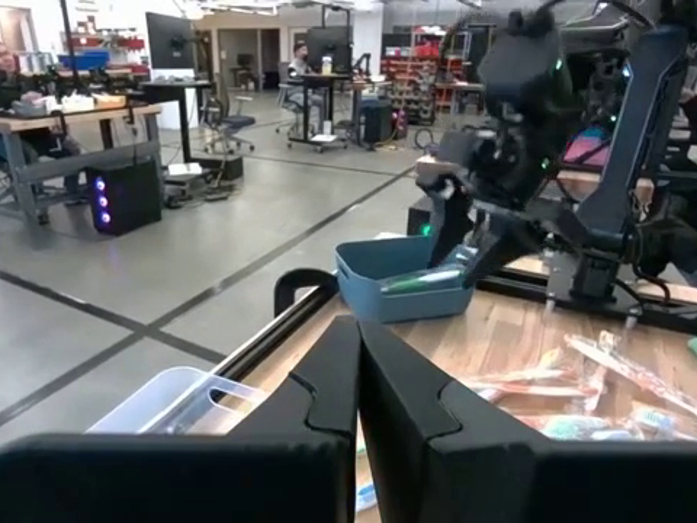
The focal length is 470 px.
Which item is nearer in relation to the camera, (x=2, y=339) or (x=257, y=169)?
(x=2, y=339)

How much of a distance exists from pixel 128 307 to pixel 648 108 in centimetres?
239.3

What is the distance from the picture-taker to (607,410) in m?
0.533

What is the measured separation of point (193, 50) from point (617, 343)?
406.1cm

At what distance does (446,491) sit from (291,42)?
6.289 metres

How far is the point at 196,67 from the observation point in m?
3.967

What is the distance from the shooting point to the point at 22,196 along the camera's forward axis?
3005 millimetres

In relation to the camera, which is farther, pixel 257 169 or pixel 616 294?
pixel 257 169

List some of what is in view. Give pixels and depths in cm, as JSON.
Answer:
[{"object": "blue plastic bin", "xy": [413, 307], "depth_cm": 67.9}]

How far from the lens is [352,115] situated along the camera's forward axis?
5940mm

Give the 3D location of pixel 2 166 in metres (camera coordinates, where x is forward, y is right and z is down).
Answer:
(3.093, -2.422, -0.667)

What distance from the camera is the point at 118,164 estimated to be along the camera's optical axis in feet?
10.745

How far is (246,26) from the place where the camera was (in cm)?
551.6

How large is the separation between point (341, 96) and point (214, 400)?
5982 millimetres

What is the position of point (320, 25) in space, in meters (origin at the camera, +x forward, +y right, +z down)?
(5.466, -0.339, -2.749)

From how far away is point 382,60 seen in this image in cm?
559.7

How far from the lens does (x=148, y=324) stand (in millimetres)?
2244

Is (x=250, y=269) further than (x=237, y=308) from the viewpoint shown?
Yes
